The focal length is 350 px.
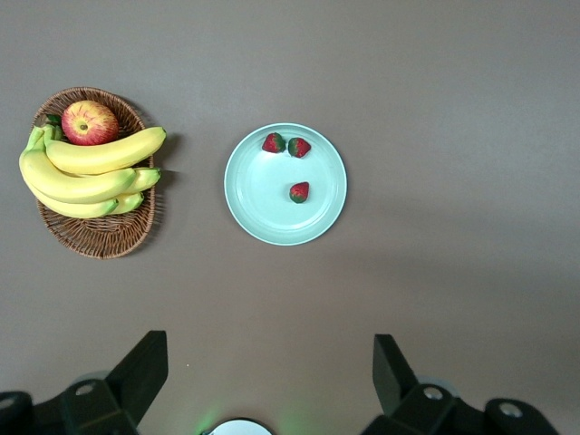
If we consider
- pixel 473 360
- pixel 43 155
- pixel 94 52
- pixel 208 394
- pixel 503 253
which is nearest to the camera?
pixel 43 155

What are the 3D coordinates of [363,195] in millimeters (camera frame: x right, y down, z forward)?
(119, -44, 591)

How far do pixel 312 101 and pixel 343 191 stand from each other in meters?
0.153

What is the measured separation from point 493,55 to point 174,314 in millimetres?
692

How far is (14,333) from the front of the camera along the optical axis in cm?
67.6

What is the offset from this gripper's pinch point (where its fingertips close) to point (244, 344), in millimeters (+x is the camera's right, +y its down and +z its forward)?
(-81, 170, 494)

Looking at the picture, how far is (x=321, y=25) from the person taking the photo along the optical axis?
1.766 feet

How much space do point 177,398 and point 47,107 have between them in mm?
572

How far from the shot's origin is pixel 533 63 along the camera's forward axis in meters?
0.536

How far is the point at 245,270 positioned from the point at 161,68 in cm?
36.3

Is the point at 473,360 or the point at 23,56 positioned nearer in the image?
the point at 23,56

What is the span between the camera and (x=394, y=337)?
25.23 inches

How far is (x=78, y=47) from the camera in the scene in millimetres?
560

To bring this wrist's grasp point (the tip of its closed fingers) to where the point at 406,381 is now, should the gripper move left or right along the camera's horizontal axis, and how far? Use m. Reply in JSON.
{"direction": "right", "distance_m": 0.048}

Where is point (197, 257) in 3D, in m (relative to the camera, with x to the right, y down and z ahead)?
(-0.171, 0.065, 0.627)

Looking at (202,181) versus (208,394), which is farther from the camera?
(208,394)

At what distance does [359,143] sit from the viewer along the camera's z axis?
1.882 feet

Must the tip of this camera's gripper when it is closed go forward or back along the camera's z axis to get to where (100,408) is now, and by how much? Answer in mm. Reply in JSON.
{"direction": "back", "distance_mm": 70}

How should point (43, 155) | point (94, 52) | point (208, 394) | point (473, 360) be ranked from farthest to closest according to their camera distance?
1. point (208, 394)
2. point (473, 360)
3. point (94, 52)
4. point (43, 155)

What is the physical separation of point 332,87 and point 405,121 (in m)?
0.130

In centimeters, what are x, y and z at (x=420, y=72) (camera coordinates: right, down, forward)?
(19.9, -23.2, 54.6)

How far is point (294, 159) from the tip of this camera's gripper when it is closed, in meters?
0.448

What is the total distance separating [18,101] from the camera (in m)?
0.583

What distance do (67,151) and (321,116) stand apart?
387 millimetres

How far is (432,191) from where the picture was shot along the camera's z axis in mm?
584

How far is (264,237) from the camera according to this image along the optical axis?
1.939 feet

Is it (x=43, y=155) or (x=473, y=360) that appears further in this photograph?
(x=473, y=360)
